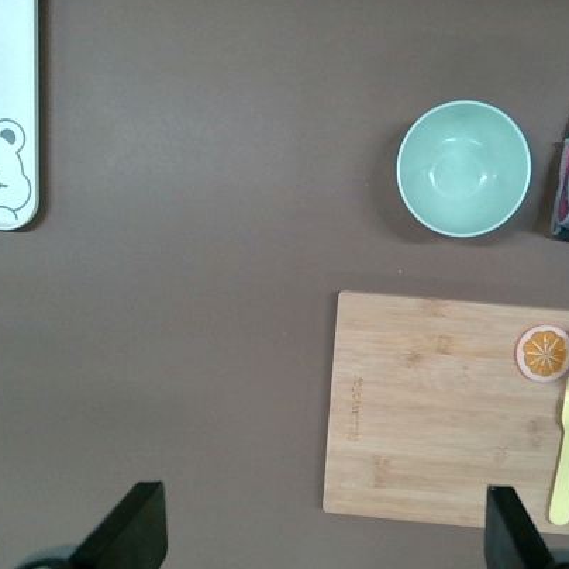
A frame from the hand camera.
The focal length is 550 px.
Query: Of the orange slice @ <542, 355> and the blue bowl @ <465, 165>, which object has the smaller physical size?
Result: the orange slice
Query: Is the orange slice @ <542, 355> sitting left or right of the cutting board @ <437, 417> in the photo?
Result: right
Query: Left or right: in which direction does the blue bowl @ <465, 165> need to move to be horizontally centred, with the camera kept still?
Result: left
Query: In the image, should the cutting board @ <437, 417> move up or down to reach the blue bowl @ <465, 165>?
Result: up
